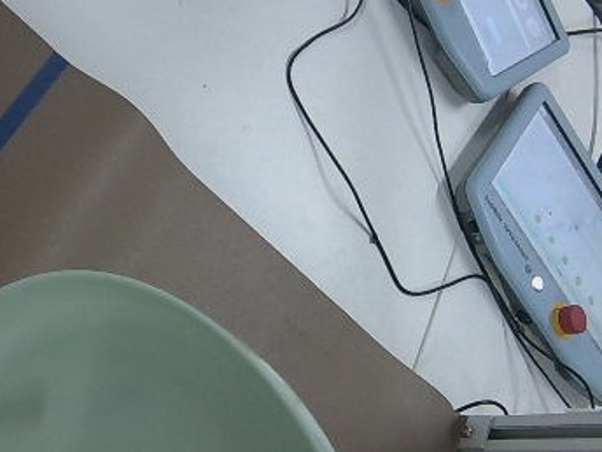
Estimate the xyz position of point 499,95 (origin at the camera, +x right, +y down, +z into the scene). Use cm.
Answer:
(21.6, -14.2, 90.8)

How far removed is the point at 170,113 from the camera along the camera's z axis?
607 millimetres

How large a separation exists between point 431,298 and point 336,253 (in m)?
0.12

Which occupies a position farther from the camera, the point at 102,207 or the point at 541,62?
the point at 541,62

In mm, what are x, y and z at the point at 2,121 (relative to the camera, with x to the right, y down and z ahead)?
(-150, -53, 402)

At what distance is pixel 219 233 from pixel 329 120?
0.890 ft

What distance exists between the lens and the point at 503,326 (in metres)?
0.82

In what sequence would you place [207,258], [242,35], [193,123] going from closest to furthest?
1. [207,258]
2. [193,123]
3. [242,35]

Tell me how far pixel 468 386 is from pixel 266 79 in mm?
337

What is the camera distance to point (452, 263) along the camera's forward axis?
2.588ft

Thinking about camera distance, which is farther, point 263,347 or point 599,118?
point 599,118

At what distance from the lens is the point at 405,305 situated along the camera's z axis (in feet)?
2.41

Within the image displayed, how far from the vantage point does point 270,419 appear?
0.20 meters

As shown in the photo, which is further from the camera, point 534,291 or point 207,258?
point 534,291

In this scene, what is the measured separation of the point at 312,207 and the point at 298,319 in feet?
0.64

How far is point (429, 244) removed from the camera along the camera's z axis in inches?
30.42

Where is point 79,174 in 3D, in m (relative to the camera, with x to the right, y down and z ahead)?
(-0.117, -0.027, 0.424)

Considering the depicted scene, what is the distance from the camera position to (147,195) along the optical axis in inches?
17.70

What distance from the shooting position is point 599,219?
924mm

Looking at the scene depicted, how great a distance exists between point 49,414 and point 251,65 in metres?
0.47

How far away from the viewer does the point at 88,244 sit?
418 mm

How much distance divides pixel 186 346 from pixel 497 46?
0.72m

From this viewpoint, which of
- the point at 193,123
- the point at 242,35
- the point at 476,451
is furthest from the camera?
the point at 242,35
